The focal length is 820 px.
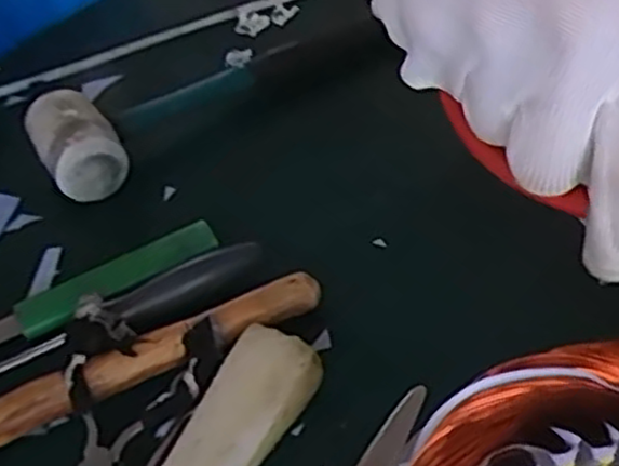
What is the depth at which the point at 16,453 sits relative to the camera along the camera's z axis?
0.407 m

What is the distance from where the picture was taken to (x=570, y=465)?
0.239 m

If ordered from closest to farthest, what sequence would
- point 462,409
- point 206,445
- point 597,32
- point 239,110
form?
point 597,32, point 462,409, point 206,445, point 239,110

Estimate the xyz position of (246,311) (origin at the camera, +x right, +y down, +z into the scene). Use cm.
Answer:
(-3.2, 4.1, 42.5)

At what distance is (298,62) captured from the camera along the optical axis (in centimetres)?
58.0

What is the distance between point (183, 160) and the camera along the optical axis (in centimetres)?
57.5

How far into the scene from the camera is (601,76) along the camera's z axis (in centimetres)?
19.2

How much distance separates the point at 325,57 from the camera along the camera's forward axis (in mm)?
585

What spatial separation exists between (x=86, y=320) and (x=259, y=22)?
316 mm

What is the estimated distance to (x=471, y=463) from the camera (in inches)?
8.20

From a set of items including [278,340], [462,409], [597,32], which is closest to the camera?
[597,32]

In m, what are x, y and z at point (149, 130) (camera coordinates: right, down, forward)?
(-0.104, -0.067, 0.544)

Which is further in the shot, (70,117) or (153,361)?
(70,117)

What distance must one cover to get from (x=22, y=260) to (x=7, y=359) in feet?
0.252

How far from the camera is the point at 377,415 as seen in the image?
39.3cm

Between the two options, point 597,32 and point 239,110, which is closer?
point 597,32

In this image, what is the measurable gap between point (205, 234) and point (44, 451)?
145 millimetres

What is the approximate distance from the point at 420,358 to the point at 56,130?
0.834 ft

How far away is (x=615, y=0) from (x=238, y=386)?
0.251 metres

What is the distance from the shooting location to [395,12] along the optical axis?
21.1 cm

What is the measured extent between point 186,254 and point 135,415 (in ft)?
0.336

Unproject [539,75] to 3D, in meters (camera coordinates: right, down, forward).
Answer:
(0.055, -0.038, 0.198)

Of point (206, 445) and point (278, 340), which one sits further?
point (278, 340)
